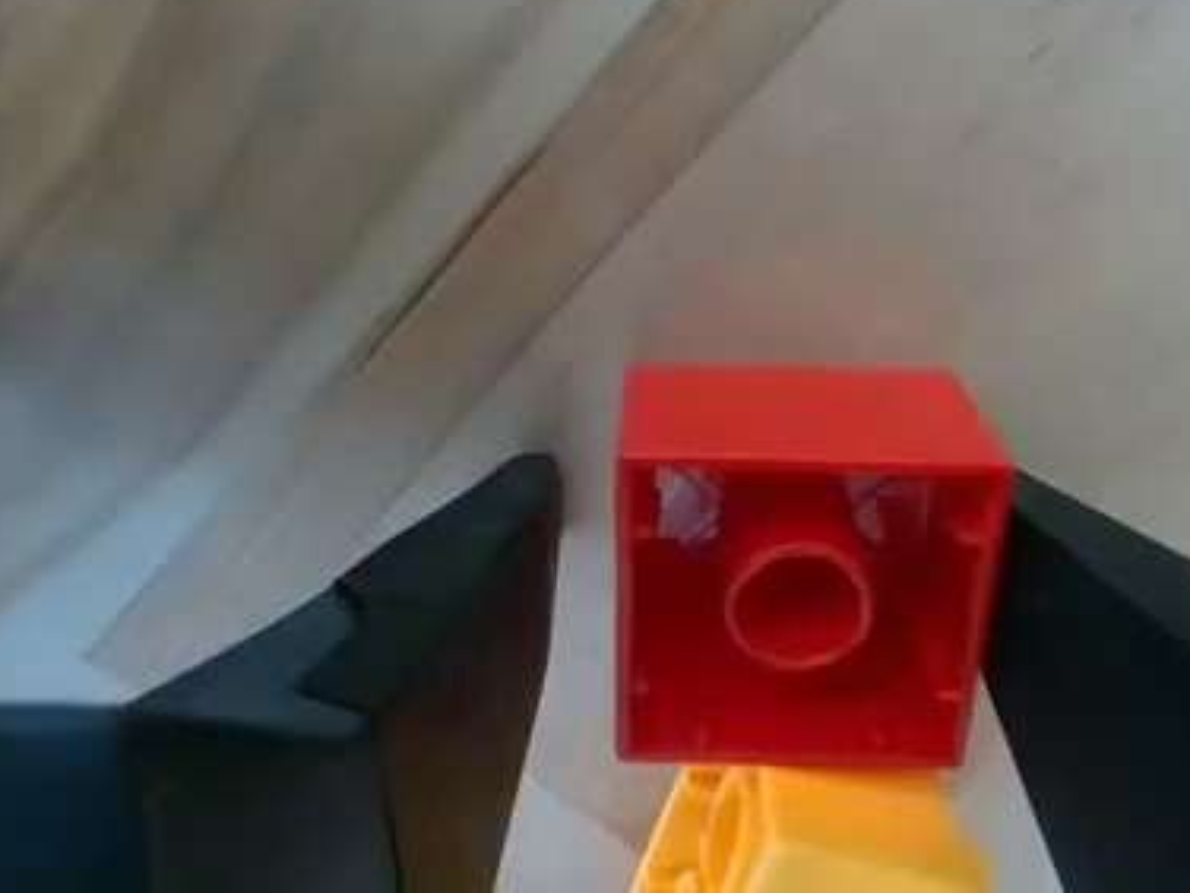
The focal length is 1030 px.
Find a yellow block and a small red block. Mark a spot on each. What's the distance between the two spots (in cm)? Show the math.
Yellow block: pixel (805, 828), depth ~ 9.1 cm
Small red block: pixel (792, 565), depth ~ 9.5 cm
Difference across the image ~ 2.3 cm
Depth difference = 9.5 - 9.1 = 0.4 cm
Distance = sqrt(difference across the image**2 + depth difference**2) = sqrt(2.3**2 + 0.4**2) = 2.3 cm
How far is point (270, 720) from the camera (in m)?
0.056
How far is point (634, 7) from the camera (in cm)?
9.3
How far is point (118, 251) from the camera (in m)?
0.102
